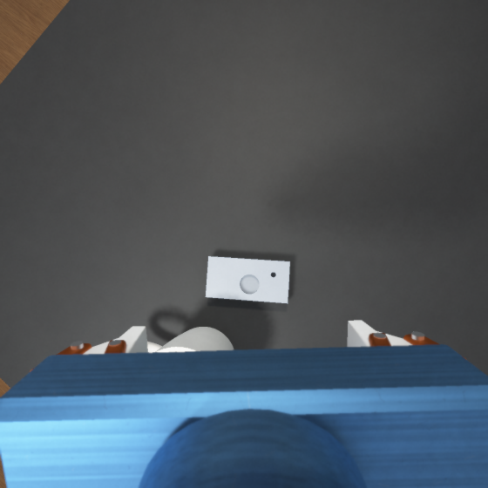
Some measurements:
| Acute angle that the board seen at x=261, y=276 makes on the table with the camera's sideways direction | 4° |
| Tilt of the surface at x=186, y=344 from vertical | 1° |
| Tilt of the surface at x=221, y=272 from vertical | 90° |
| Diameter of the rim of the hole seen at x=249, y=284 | 0.020 metres |
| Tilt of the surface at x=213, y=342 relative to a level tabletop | 89° |
